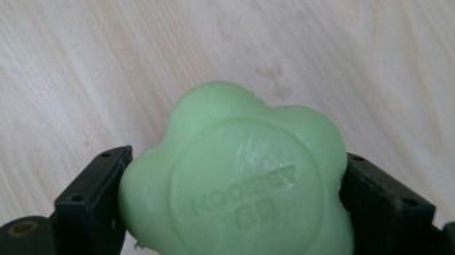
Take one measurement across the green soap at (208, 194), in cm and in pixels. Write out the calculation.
Real size ≈ 5.6 cm
Endpoints: (118, 197), (337, 191)
Apparent size = √((337 - 118)² + (197 - 191)²) = 219 px
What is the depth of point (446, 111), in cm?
14.0
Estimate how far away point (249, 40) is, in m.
0.141
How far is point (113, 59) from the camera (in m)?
0.140
